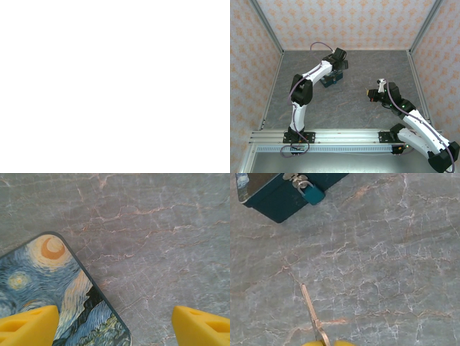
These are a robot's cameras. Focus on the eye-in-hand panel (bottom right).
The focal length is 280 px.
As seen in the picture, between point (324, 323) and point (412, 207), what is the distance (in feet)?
0.560

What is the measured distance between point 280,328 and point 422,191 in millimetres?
246

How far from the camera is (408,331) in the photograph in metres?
0.276

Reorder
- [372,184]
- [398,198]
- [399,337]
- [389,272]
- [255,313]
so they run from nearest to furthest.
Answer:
[399,337] < [389,272] < [398,198] < [372,184] < [255,313]

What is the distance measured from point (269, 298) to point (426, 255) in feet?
0.736

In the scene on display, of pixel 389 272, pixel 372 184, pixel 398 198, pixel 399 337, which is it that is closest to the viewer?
pixel 399 337

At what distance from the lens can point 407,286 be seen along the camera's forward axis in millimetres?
292

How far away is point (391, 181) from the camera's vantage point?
346 millimetres

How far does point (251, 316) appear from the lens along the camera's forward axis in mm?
398

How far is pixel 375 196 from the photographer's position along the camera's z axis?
13.86 inches

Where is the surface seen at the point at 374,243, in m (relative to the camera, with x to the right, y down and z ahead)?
(0.034, -0.019, 0.330)

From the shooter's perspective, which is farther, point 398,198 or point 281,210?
point 281,210

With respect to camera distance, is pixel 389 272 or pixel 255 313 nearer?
pixel 389 272

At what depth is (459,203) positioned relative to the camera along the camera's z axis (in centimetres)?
29.1

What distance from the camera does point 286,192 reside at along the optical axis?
0.381 metres

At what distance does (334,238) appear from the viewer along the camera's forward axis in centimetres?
36.5

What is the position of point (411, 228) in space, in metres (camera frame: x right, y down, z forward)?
(0.074, -0.034, 0.310)

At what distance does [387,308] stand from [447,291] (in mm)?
63

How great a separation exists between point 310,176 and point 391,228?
0.445 ft

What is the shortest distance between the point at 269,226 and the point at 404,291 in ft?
0.841

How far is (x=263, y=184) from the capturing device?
14.28 inches

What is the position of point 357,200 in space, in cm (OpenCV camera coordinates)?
(1.6, -7.9, 36.6)
